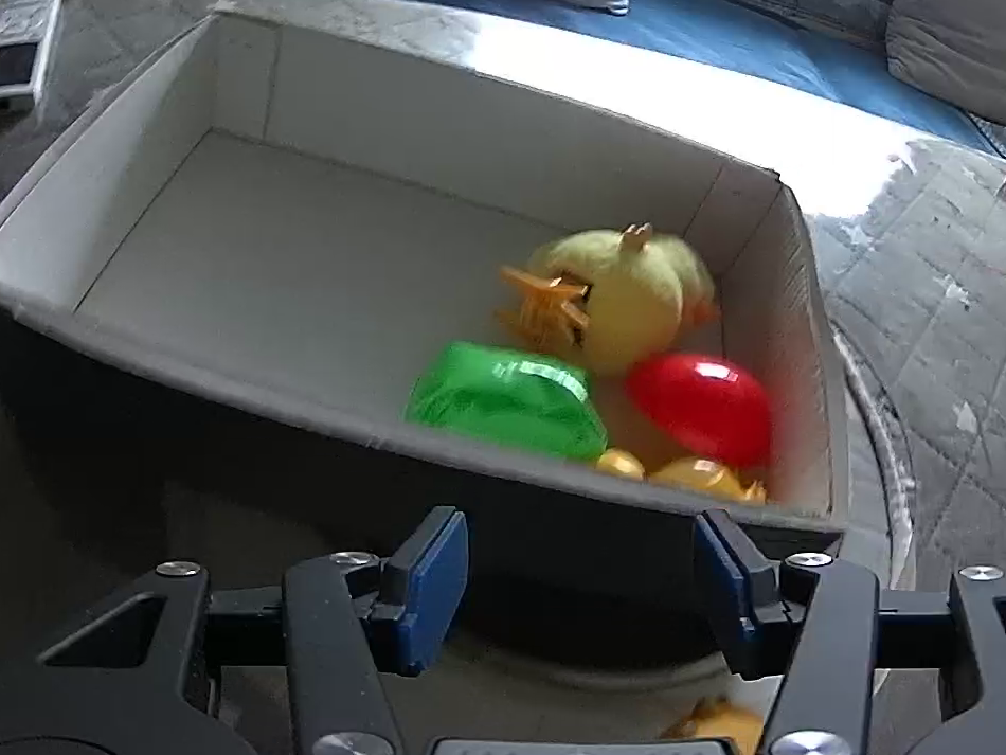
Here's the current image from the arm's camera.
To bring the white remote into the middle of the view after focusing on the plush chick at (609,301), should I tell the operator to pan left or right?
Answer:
Left.
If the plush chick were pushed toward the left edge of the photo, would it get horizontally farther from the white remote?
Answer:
No.
